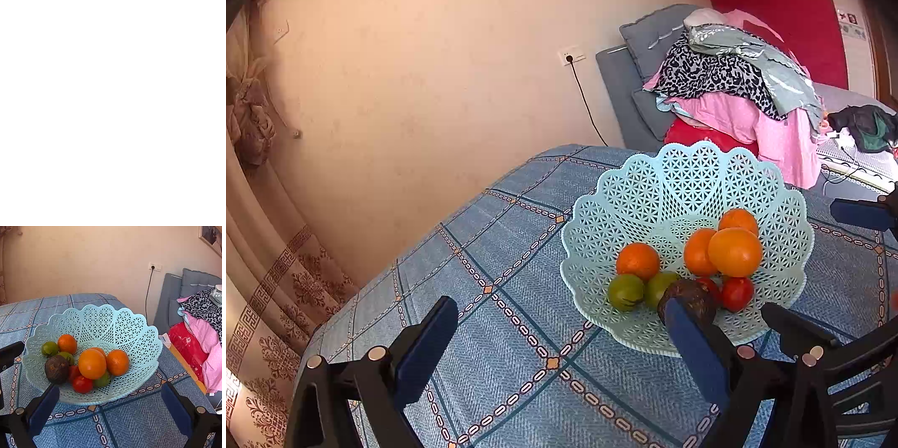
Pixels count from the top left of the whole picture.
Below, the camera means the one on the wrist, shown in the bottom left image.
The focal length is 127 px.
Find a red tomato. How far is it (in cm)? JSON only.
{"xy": [82, 384], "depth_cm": 15.2}
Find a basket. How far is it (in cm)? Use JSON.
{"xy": [111, 319], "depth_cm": 26.7}
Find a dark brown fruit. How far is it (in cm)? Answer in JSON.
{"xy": [57, 369], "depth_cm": 15.3}
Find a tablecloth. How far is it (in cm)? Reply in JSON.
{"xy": [132, 438], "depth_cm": 12.3}
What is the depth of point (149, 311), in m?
1.50
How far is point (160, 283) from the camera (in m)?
1.28
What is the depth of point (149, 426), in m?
0.14
